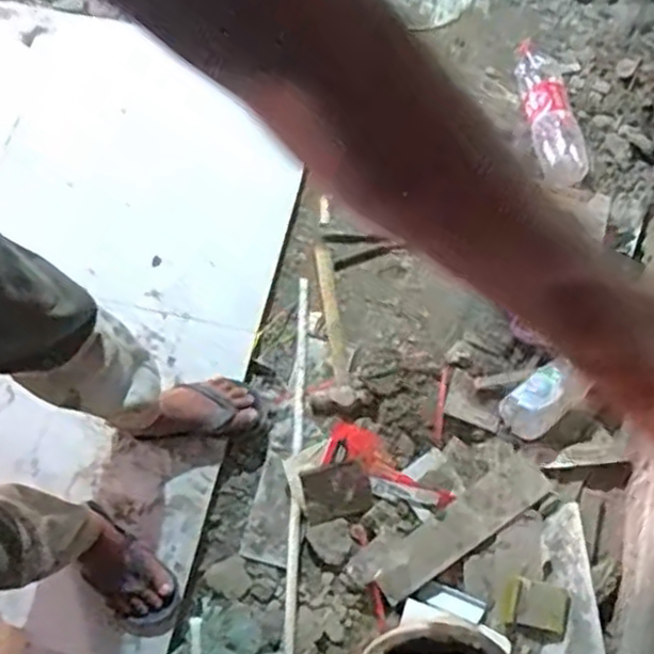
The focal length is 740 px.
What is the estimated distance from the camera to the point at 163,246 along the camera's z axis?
1.437 m

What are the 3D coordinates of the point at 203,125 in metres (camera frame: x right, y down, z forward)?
(-0.257, -0.420, 1.559)

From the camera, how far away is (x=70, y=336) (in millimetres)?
854

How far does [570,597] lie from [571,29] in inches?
46.42

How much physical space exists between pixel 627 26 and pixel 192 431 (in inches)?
50.20

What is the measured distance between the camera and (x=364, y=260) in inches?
55.22

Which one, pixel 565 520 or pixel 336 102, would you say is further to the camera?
pixel 565 520

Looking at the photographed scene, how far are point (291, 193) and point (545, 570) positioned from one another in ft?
2.764

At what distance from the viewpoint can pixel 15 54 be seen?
1642 mm

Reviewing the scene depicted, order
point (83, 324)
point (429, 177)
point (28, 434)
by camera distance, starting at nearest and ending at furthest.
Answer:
point (429, 177) < point (83, 324) < point (28, 434)

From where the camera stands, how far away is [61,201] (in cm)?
147.5

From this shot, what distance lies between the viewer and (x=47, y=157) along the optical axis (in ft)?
5.025

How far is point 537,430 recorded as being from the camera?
1287 mm

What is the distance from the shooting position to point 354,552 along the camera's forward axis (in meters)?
1.250

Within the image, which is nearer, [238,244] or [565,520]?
[565,520]

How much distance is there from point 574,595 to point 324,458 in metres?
0.470

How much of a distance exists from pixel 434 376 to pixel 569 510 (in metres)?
0.329

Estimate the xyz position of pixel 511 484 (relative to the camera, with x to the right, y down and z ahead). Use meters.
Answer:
(0.319, 0.273, 1.257)

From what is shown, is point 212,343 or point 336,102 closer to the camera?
point 336,102

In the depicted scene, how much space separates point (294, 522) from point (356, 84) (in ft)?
3.440

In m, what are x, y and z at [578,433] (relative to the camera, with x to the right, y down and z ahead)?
(0.445, 0.189, 1.280)

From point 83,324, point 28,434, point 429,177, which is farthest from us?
point 28,434

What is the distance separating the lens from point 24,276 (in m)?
0.798
